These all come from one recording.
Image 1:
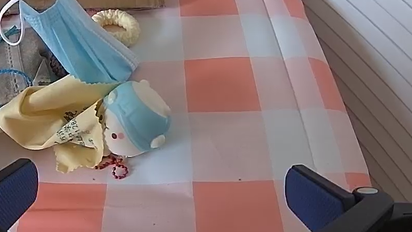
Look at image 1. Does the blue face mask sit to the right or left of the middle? left
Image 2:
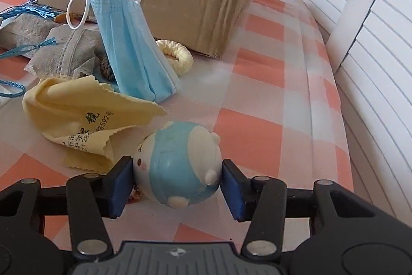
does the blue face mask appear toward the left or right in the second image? left
